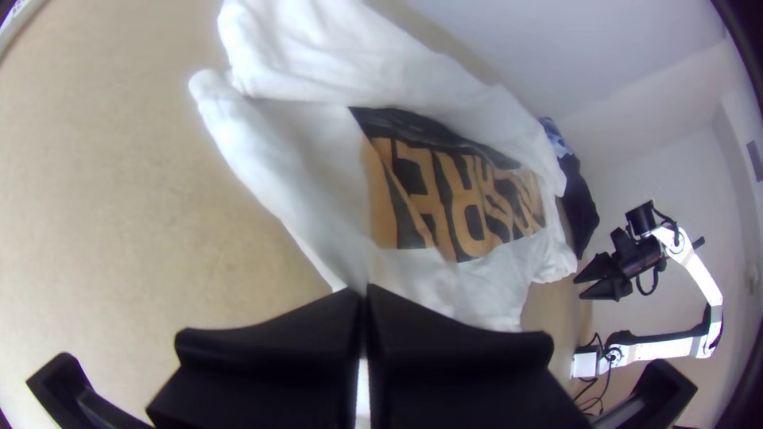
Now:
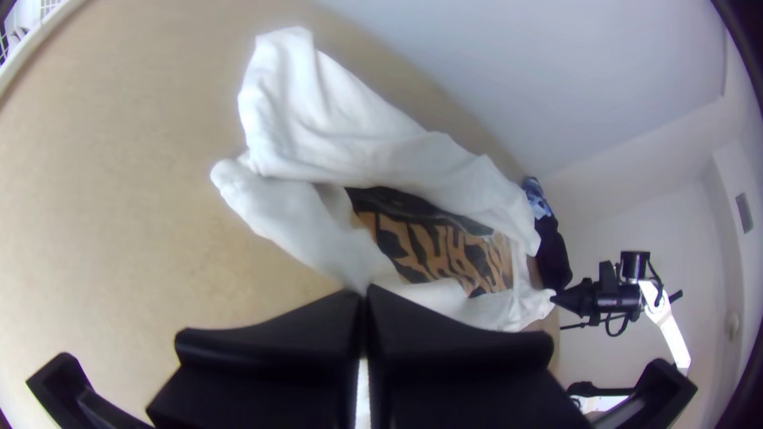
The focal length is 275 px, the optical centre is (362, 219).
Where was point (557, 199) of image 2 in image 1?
[574, 142]
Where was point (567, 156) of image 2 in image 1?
[577, 100]
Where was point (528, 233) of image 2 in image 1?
[553, 170]
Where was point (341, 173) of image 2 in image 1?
[346, 88]
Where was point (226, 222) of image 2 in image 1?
[208, 156]
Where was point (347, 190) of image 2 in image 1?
[354, 111]
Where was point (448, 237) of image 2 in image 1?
[477, 168]
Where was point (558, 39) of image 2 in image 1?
out of view
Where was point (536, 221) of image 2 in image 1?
[559, 159]
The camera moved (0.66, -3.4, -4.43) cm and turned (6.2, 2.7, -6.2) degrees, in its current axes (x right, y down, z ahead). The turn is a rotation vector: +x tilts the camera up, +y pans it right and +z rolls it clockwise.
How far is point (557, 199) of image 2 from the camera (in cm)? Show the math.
In image 1: (574, 142)
Lens distortion: too large to triangulate
Depth ≈ 106.9 cm
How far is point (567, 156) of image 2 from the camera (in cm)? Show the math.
In image 1: (577, 100)
Lens distortion: too large to triangulate
Depth ≈ 90.6 cm
